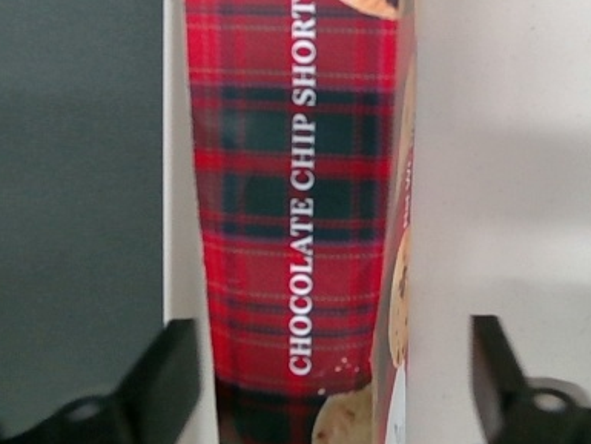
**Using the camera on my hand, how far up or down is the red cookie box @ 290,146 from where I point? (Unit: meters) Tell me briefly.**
Around 0.059 m up, I think.

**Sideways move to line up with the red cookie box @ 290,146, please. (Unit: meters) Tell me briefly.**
Approximately 0.003 m left.

